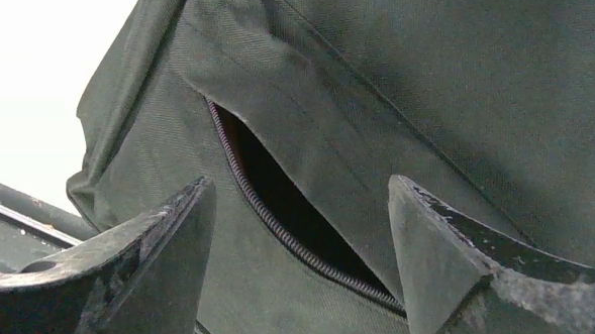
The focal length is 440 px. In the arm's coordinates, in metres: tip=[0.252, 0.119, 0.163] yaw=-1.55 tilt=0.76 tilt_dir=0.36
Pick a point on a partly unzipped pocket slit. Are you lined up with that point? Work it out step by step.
Partly unzipped pocket slit: pixel (275, 186)
Going straight down, the gripper lands at: (324, 162)
Offset right in the picture ≈ -0.018 m
Offset up in the picture ≈ -0.010 m
Picture right, in the arm's axes = (cos(yaw), sin(yaw)) = (cos(-1.55), sin(-1.55)) = (0.021, -1.000)
Picture up, in the arm's axes = (-sin(yaw), cos(yaw)) = (1.000, 0.021)
Move = offset right * picture right + offset up * picture up = -0.018 * (0.021, -1.000) + (-0.010) * (1.000, 0.021) = (-0.010, 0.018) m
Target = tip + move = (0.252, 0.119) + (-0.010, 0.018) = (0.242, 0.137) m
Distance to move = sqrt((-0.010)^2 + 0.018^2) = 0.021 m
Lined up (within 0.02 m)? 0.021 >= 0.02, so no
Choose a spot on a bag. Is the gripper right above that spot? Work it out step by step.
Bag: pixel (498, 24)
Going straight down, the gripper lands at: (324, 162)
Offset right in the picture ≈ 0.066 m
Offset up in the picture ≈ 0.056 m
Picture right, in the arm's axes = (cos(yaw), sin(yaw)) = (cos(-1.55), sin(-1.55)) = (0.021, -1.000)
Picture up, in the arm's axes = (-sin(yaw), cos(yaw)) = (1.000, 0.021)
Move = offset right * picture right + offset up * picture up = 0.066 * (0.021, -1.000) + 0.056 * (1.000, 0.021) = (0.057, -0.065) m
Target = tip + move = (0.252, 0.119) + (0.057, -0.065) = (0.309, 0.054) m
Distance to move = sqrt(0.057^2 + (-0.065)^2) = 0.086 m
Lined up (within 0.02 m)? 0.086 >= 0.02, so no
